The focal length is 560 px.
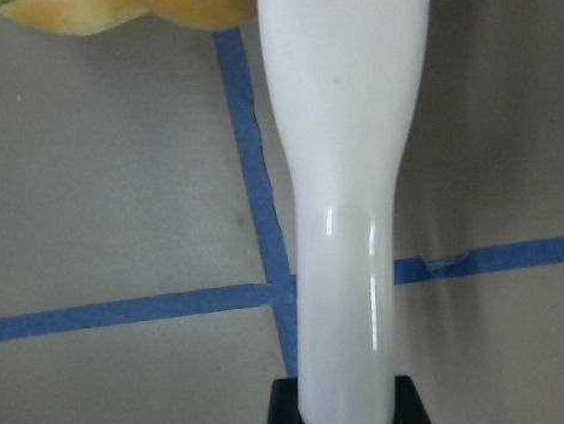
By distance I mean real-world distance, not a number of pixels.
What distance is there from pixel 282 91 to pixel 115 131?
0.102 metres

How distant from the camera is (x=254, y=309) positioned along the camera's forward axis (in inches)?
8.61

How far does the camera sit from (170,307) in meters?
0.223

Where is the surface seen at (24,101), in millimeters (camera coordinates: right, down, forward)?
(-93, -40, 207)

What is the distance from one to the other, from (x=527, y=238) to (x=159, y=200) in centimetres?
13.4

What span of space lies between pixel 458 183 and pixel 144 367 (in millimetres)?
144

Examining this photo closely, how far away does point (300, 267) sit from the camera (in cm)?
13.0

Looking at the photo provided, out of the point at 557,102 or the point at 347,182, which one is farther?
the point at 557,102

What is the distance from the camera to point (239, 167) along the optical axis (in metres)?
0.204

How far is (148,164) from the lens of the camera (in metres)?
0.208

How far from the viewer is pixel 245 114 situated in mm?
198

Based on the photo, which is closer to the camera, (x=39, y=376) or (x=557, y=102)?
(x=557, y=102)

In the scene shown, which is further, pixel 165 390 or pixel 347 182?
pixel 165 390

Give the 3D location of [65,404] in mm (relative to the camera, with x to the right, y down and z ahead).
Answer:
(-92, 82, 242)

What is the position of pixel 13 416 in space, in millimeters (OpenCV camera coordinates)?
(-117, 89, 248)

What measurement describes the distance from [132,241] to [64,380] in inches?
2.84

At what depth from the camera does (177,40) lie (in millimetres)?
194

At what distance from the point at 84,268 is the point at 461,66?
0.159 m

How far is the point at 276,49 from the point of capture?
121 millimetres

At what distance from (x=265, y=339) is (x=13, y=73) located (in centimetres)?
13.6

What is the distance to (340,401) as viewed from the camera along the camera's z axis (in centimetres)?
12.4

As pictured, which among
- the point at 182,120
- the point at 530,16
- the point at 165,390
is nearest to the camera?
the point at 530,16

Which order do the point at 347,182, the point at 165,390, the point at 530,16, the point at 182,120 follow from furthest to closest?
the point at 165,390, the point at 182,120, the point at 530,16, the point at 347,182
